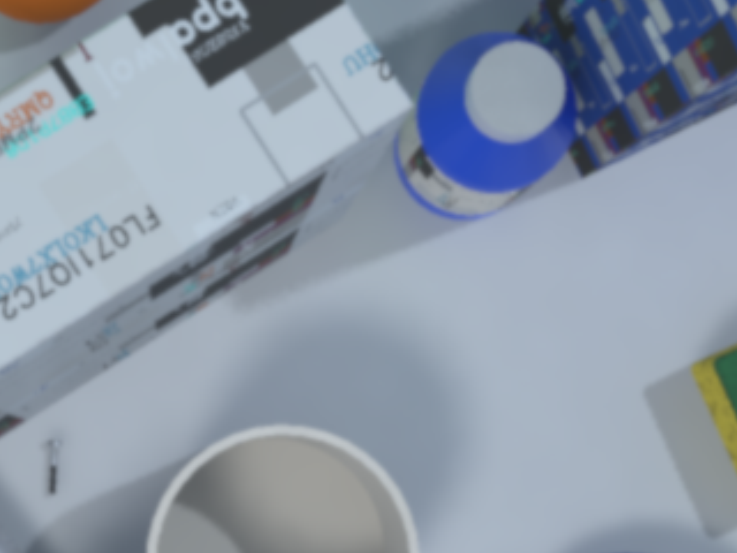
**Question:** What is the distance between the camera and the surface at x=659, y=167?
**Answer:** 702 mm

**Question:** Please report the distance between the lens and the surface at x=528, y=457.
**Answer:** 685 mm

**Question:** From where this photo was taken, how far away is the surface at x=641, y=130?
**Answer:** 607 mm

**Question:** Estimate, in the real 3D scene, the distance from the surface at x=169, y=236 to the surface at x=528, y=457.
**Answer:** 260 mm

